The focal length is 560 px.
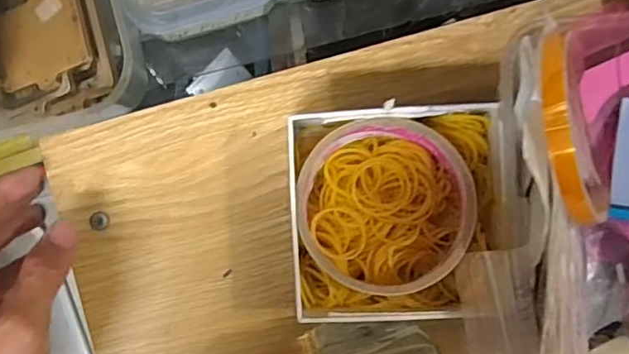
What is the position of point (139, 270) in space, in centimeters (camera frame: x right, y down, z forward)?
(-10.1, 5.4, 31.0)

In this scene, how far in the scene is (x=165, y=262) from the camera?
312mm

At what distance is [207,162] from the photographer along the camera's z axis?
1.029ft

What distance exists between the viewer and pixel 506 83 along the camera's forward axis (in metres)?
0.260

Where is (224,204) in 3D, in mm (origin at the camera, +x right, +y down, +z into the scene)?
(-52, 16, 314)

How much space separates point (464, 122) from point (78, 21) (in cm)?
30.8

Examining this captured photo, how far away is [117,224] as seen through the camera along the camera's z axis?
308mm

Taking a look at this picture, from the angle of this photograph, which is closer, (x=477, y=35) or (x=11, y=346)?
(x=11, y=346)

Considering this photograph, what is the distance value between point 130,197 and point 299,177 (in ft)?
0.339

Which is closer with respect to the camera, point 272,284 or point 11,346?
point 11,346

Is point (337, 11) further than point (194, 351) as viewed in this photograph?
Yes

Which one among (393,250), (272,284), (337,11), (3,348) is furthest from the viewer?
(337,11)

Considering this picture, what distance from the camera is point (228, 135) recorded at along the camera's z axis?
315mm

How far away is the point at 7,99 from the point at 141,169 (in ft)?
0.758

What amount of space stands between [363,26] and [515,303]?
0.319 metres

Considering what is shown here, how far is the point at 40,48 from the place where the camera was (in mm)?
432

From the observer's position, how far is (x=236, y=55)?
2.432ft

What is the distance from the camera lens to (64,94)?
0.441 m

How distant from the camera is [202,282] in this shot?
312 mm

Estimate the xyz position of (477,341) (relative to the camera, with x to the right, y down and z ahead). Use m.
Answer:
(0.074, 0.076, 0.263)

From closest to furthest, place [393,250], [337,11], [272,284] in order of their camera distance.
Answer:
[393,250], [272,284], [337,11]

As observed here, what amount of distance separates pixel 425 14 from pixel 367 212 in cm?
38.2

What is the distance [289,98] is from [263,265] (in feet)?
0.316
